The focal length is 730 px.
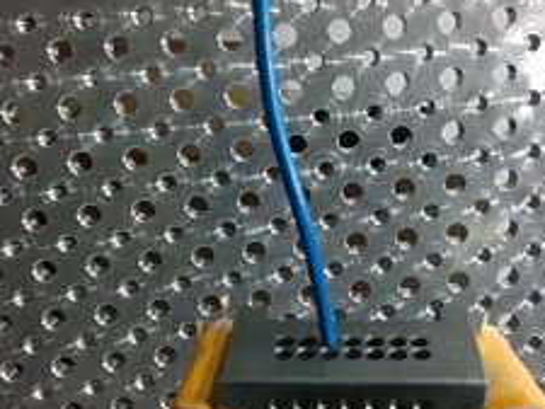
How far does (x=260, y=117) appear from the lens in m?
0.275

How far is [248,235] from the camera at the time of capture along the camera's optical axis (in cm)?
28.4

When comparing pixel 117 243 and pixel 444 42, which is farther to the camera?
pixel 117 243

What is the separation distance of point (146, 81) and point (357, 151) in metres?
0.081

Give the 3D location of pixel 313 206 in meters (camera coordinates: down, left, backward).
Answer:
(0.001, -0.016, -0.281)

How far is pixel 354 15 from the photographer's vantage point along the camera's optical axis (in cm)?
26.6

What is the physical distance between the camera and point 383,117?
10.76 inches

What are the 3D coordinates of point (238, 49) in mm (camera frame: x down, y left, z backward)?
(-56, 12, -270)

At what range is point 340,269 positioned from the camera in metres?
0.290

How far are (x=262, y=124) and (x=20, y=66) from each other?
87 mm

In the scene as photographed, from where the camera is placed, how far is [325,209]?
0.922 feet

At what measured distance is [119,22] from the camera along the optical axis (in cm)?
26.9

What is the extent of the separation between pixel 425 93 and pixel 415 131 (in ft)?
0.048

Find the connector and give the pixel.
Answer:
(354, 366)

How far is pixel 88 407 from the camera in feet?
0.987

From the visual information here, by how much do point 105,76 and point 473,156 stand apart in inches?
5.53

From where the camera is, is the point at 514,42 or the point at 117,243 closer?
the point at 514,42
